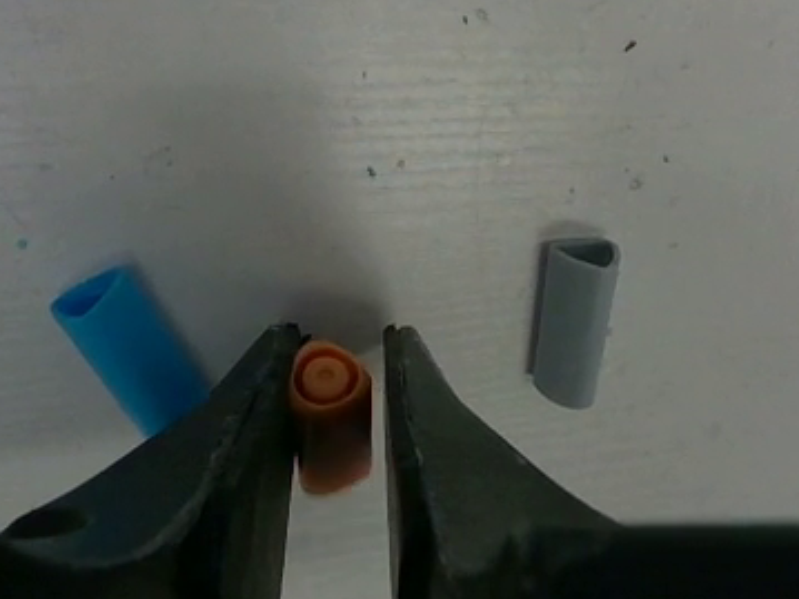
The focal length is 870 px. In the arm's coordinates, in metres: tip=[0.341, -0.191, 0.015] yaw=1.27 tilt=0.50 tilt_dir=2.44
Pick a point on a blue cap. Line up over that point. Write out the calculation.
Blue cap: pixel (107, 312)
Spot straight below the gripper: (347, 322)
Error right in the picture ≈ -0.040 m
Error up in the picture ≈ 0.010 m
Picture right, in the arm's axes = (cos(yaw), sin(yaw)) = (cos(1.27), sin(1.27)) = (0.296, 0.955)
Picture up, in the arm's axes = (-sin(yaw), cos(yaw)) = (-0.955, 0.296)
Move = error right * picture right + error up * picture up = -0.040 * (0.296, 0.955) + 0.010 * (-0.955, 0.296) = (-0.021, -0.035) m
Goal = tip + move = (0.341, -0.191) + (-0.021, -0.035) = (0.320, -0.226) m
Distance to move = sqrt((-0.021)^2 + (-0.035)^2) = 0.041 m
Lined up to begin with (within 0.02 m)? 0.041 >= 0.02, so no
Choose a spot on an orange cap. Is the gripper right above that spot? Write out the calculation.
Orange cap: pixel (330, 390)
Spot straight below the gripper: (347, 322)
Error right in the picture ≈ -0.008 m
Error up in the picture ≈ 0.004 m
Picture right, in the arm's axes = (cos(yaw), sin(yaw)) = (cos(1.27), sin(1.27)) = (0.296, 0.955)
Picture up, in the arm's axes = (-sin(yaw), cos(yaw)) = (-0.955, 0.296)
Move = error right * picture right + error up * picture up = -0.008 * (0.296, 0.955) + 0.004 * (-0.955, 0.296) = (-0.006, -0.006) m
Goal = tip + move = (0.341, -0.191) + (-0.006, -0.006) = (0.335, -0.197) m
Distance to move = sqrt((-0.006)^2 + (-0.006)^2) = 0.008 m
Lined up (within 0.02 m)? 0.008 < 0.02, so yes
